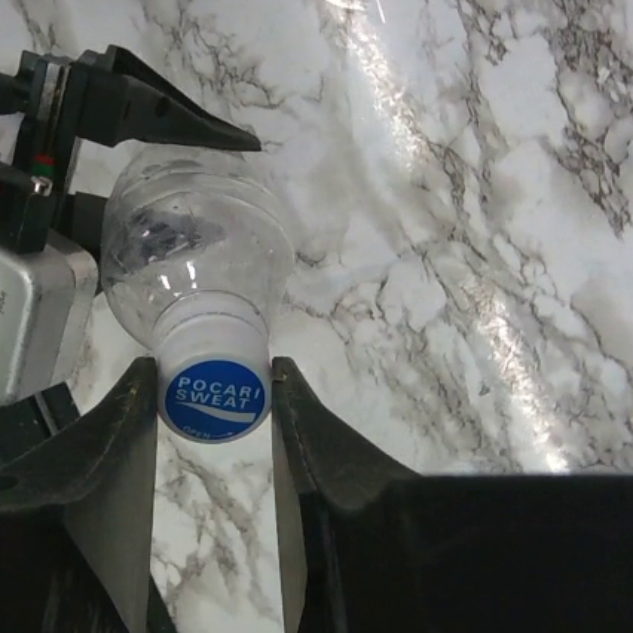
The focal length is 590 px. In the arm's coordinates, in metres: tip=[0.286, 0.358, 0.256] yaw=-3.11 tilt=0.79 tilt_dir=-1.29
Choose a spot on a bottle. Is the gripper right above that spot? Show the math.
Bottle: pixel (196, 247)
Where the gripper would land: (217, 368)
Error right in the image ≈ -0.017 m
Error up in the image ≈ 0.030 m
Image right, in the arm's axes = (cos(yaw), sin(yaw)) = (cos(-3.11), sin(-3.11)) = (-1.000, -0.032)
Image up, in the arm's axes = (-sin(yaw), cos(yaw)) = (0.032, -1.000)
Move = error right × image right + error up × image up = -0.017 × (-1.000, -0.032) + 0.030 × (0.032, -1.000) = (0.018, -0.029) m
New position = tip + move = (0.286, 0.358) + (0.018, -0.029) = (0.304, 0.329) m
Length of the move = √(0.018² + (-0.029)²) = 0.034 m
Lined up (within 0.02 m)? 0.034 ≥ 0.02, so no
